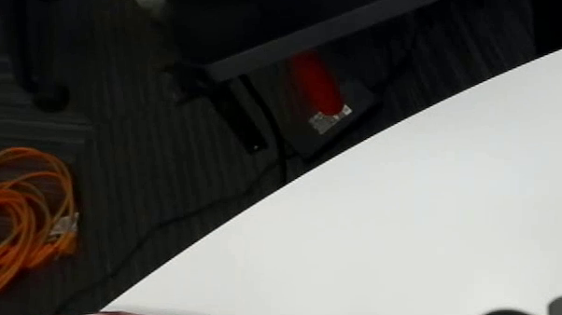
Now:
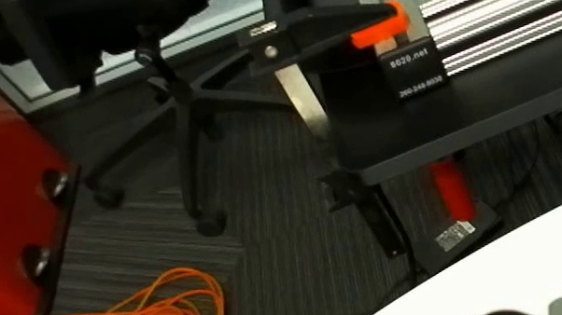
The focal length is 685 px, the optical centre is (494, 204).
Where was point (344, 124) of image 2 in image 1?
[187, 7]
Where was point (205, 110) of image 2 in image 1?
out of view
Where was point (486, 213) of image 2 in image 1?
[363, 95]
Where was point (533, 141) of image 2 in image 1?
[412, 18]
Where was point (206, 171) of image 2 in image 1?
[40, 36]
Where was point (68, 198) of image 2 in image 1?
out of view
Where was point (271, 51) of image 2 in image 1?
out of view
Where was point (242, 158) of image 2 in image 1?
[83, 23]
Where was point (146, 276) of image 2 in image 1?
out of view
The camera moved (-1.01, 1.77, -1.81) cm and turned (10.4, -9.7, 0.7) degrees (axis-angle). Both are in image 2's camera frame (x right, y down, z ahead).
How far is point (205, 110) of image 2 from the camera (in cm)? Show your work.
Same point in image 1: out of view, so can't triangulate
Depth ≈ 176.6 cm
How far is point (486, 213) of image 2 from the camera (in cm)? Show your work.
Same point in image 1: (363, 95)
Lens distortion: small
Without the rotation = (363, 95) rotated by (-10.4, 9.7, -0.7) degrees = (481, 222)
Disparity in y = 222 - 213 = 9 px, too small to triangulate
Depth ≈ 140.5 cm
